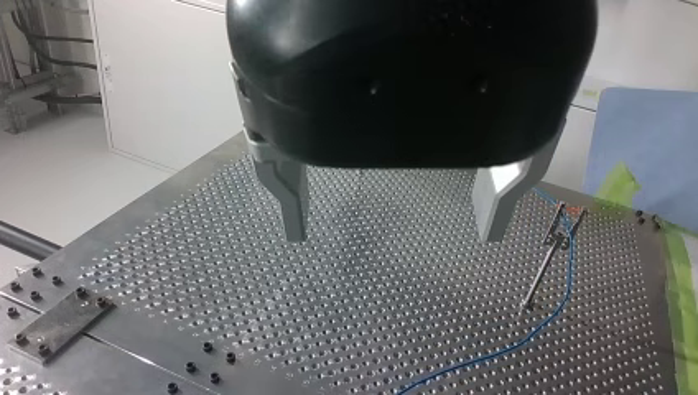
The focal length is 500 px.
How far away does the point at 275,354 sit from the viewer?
0.568 metres

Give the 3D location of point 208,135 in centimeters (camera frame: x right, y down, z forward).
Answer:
(-54.3, -28.7, 185.5)

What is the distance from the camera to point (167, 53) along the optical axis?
5.680ft

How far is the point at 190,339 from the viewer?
1.860 ft

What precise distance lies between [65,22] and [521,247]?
7.035 feet

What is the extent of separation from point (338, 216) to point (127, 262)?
31.8 cm

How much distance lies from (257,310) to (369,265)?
0.181 metres

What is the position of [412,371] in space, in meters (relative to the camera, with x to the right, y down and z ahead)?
(0.067, 0.183, 0.579)

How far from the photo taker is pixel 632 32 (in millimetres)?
1267

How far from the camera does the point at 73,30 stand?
6.946ft

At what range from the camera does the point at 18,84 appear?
80.38 inches

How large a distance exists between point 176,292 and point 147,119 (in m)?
1.484

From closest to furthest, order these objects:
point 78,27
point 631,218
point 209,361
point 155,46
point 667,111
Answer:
point 209,361 → point 631,218 → point 667,111 → point 155,46 → point 78,27

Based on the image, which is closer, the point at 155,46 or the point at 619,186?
the point at 619,186

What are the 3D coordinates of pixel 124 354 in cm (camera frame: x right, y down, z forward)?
(-24.7, 15.2, 53.8)

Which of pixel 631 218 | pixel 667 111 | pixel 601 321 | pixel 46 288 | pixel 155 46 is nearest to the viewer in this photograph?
pixel 46 288

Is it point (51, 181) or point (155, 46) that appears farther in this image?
point (51, 181)

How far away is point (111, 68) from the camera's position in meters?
1.845

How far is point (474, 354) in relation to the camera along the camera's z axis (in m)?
0.616

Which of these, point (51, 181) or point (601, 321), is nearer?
point (601, 321)

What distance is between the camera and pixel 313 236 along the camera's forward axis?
2.487ft

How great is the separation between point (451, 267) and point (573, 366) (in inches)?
8.19

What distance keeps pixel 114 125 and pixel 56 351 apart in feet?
5.504
